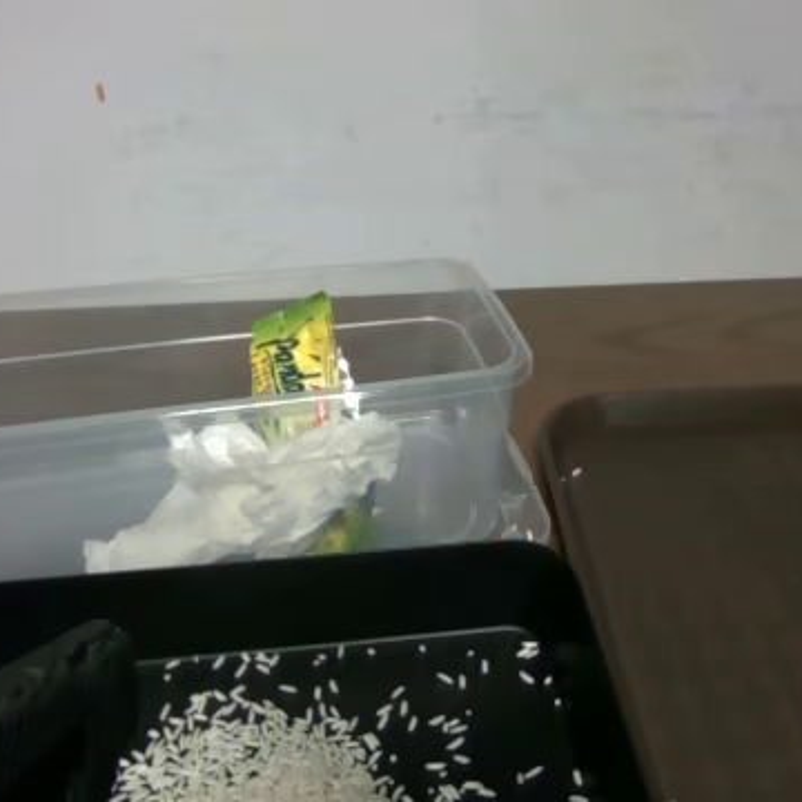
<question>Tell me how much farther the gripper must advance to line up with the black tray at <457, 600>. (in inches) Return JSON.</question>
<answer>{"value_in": 6.4}</answer>
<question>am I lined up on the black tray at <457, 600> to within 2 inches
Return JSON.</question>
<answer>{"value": false}</answer>
